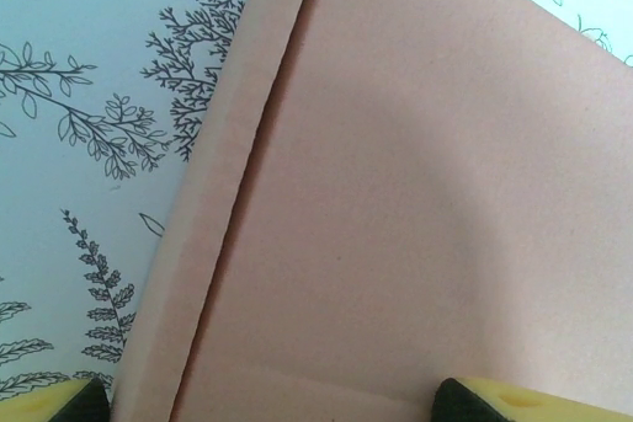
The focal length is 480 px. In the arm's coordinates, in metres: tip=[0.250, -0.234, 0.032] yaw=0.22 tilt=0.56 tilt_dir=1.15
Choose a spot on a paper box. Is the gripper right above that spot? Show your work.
Paper box: pixel (419, 239)
Going straight down, the gripper lands at: (272, 401)
Offset right in the picture ≈ 0.031 m
Offset up in the picture ≈ 0.031 m
Picture right, in the arm's axes = (cos(yaw), sin(yaw)) = (cos(0.22), sin(0.22)) = (0.976, 0.218)
Picture up, in the arm's axes = (-sin(yaw), cos(yaw)) = (-0.218, 0.976)
Move = offset right × picture right + offset up × picture up = 0.031 × (0.976, 0.218) + 0.031 × (-0.218, 0.976) = (0.023, 0.037) m
Target = tip + move = (0.250, -0.234) + (0.023, 0.037) = (0.273, -0.197) m
Distance to move = √(0.023² + 0.037²) = 0.044 m
Lined up (within 0.02 m)? 0.044 ≥ 0.02, so no
